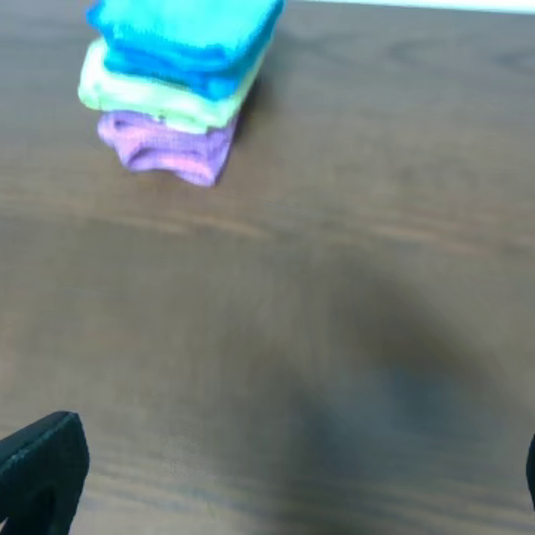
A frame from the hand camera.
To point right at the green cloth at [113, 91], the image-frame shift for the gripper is up.
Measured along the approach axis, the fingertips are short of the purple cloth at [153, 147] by 11.8 in.
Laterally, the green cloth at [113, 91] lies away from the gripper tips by 5.4 in left.
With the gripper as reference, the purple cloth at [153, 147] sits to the left.
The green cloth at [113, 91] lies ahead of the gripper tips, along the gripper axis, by 11.8 in.
